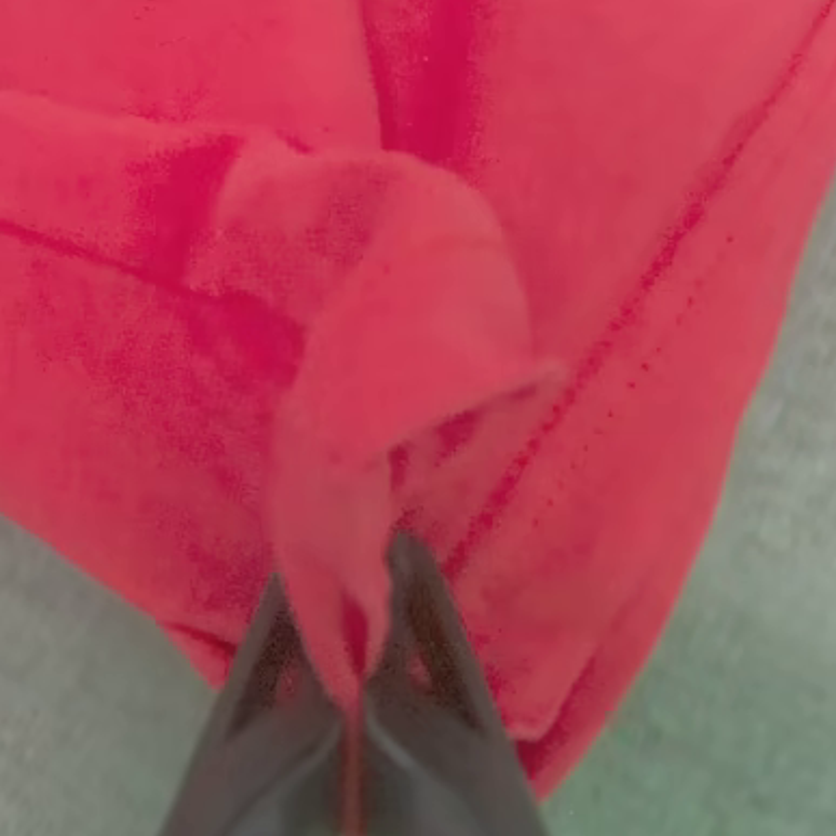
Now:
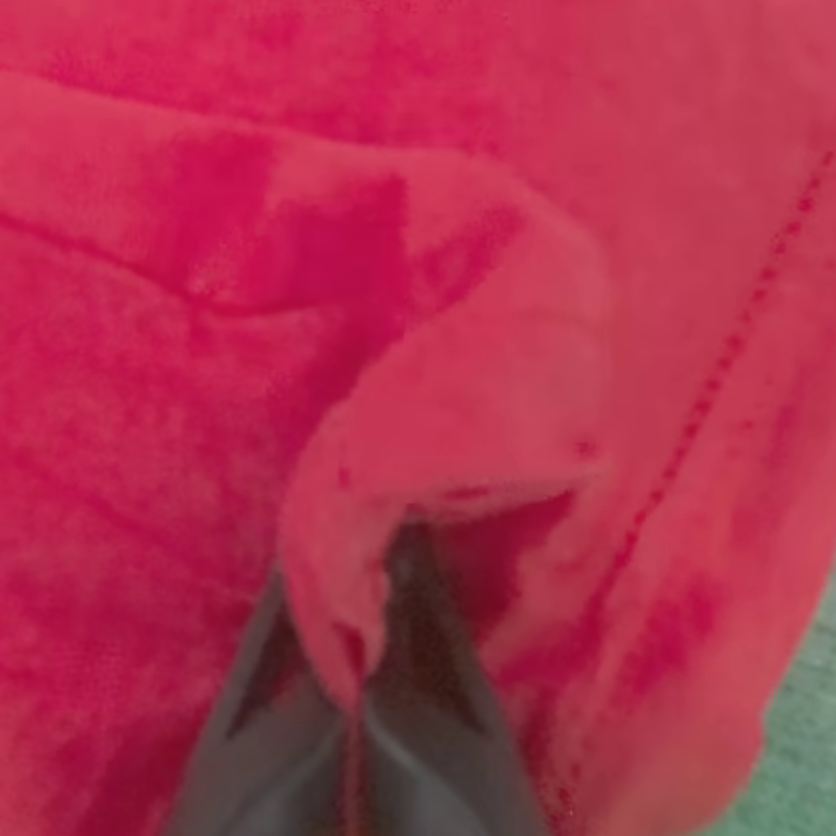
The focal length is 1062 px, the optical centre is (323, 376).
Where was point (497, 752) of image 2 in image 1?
on the gripper
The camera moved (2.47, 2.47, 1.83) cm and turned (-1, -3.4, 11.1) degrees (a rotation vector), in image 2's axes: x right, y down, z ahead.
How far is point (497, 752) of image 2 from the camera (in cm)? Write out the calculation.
Same point in image 1: it moves with the camera, so can't triangulate
Depth ≈ 7.3 cm
